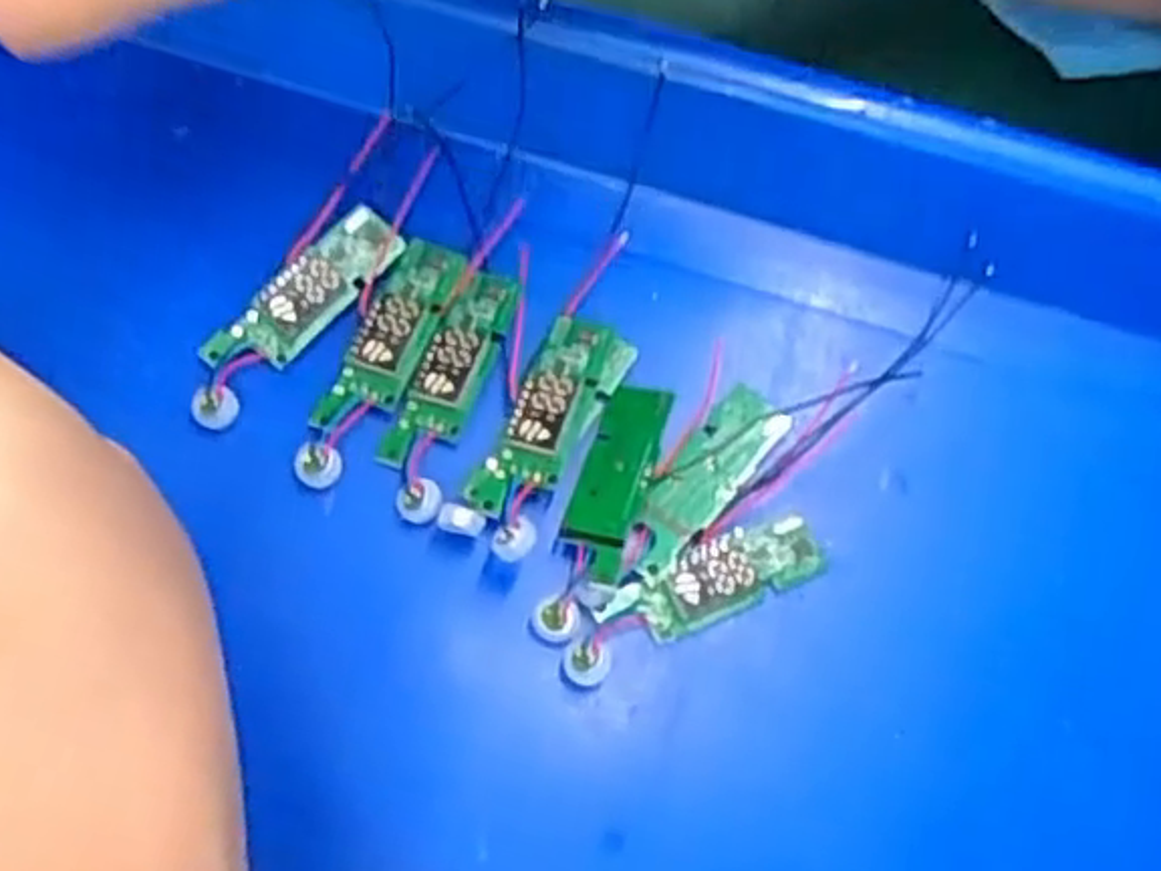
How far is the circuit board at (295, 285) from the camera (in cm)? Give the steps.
Edge pixels: (209, 367), (373, 210)
Actual size ≈ 4.3 cm
Size in pixels = √((373 − 209)² + (367 − 210)²) = 227 px
Focal length ≈ 1260 px
Depth = focal length × actual size ÷ size in pixels = 1260 × 4.3 ÷ 227 = 23.9 cm
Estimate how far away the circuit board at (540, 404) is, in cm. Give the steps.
Edge pixels: (605, 325), (487, 518)
Actual size ≈ 4.1 cm
Size in pixels = √((605 − 487)² + (518 − 325)²) = 226 px
Depth = focal length × actual size ÷ size in pixels = 1260 × 4.1 ÷ 226 = 22.9 cm
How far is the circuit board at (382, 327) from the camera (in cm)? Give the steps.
Edge pixels: (427, 241), (327, 431)
Actual size ≈ 4.0 cm
Size in pixels = √((427 − 327)² + (431 − 241)²) = 215 px
Depth = focal length × actual size ÷ size in pixels = 1260 × 4.0 ÷ 215 = 23.4 cm
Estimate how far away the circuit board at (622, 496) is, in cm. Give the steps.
Edge pixels: (653, 389), (588, 579)
Actual size ≈ 3.6 cm
Size in pixels = √((653 − 588)² + (579 − 389)²) = 201 px
Depth = focal length × actual size ÷ size in pixels = 1260 × 3.6 ÷ 201 = 22.6 cm
